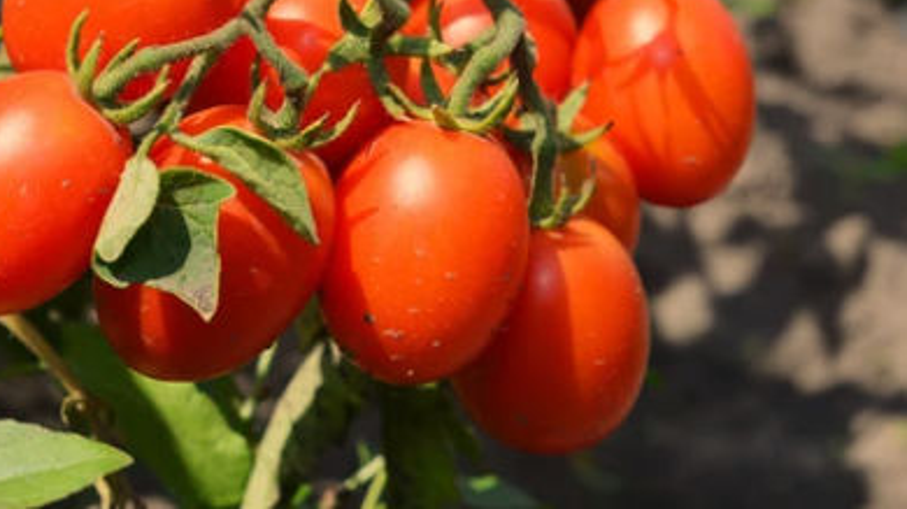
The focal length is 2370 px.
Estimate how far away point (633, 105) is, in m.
0.617
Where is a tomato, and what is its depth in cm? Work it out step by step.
Pixel: (245, 277)
Edge pixels: (152, 375), (312, 156)
Size in pixels = sqrt((312 - 152)^2 + (375 - 156)^2) = 271 px
Actual size: about 6.0 cm
Distance = focal length * actual size / size in pixels = 2370 * 6.0 / 271 = 52.5 cm
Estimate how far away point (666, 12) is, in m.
0.618
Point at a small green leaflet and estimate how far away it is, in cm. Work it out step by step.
Pixel: (175, 242)
Edge pixels: (154, 287), (205, 173)
Size in pixels = sqrt((205 - 154)^2 + (287 - 173)^2) = 125 px
Actual size: about 2.6 cm
Distance = focal length * actual size / size in pixels = 2370 * 2.6 / 125 = 49.3 cm
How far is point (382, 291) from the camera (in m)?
0.535
